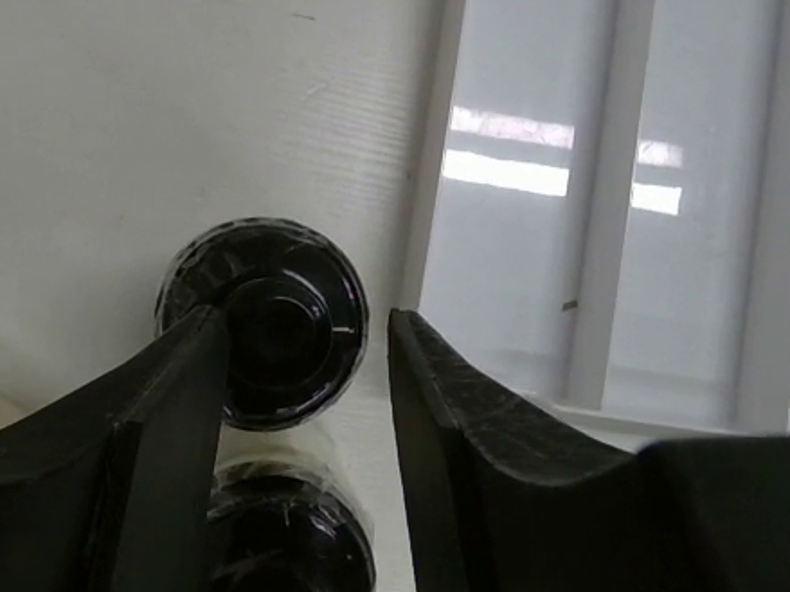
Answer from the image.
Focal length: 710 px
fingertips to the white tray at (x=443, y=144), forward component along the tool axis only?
Something like 5.0 inches.
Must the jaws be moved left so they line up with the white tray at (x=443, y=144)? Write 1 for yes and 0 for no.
0
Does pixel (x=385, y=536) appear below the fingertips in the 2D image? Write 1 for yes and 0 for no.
1.
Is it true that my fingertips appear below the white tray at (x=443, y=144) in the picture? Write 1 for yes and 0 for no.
1.
